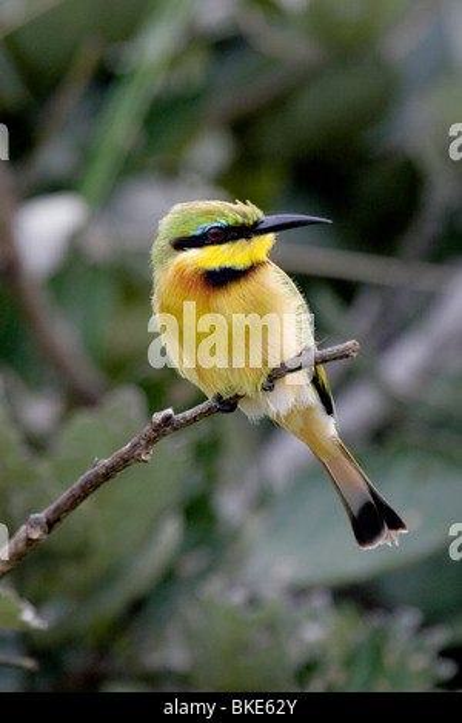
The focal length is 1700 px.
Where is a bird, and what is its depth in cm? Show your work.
Location: (230, 326)
Edges: (174, 206), (378, 545)
Apparent span = √((378 − 174)² + (545 − 206)²) = 396 px
Real span ≈ 13.3 cm
Distance = focal length × real span ÷ apparent span = 1700 × 13.3 ÷ 396 = 57.1 cm
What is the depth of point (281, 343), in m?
0.572
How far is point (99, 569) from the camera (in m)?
0.730
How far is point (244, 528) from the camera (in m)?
0.769
